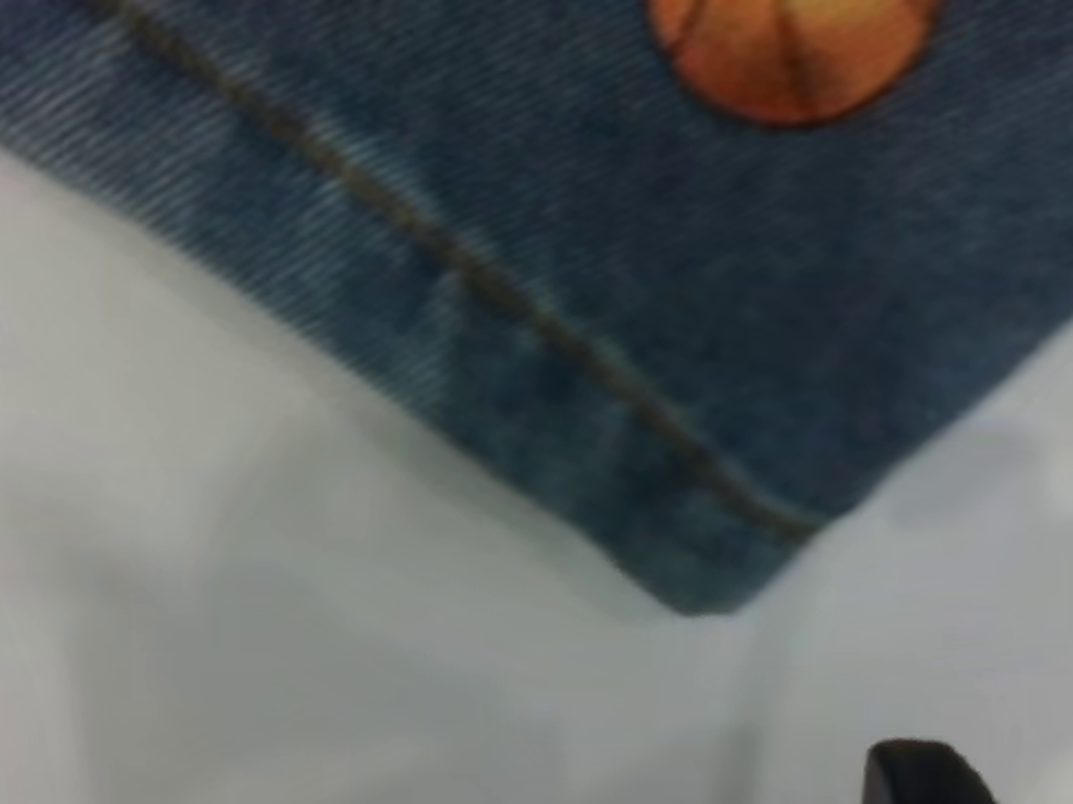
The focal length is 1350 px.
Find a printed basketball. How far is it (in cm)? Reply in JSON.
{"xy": [776, 60], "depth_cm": 13.6}
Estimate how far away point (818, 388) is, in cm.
14.8
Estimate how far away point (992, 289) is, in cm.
14.6
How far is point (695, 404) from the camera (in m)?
0.15
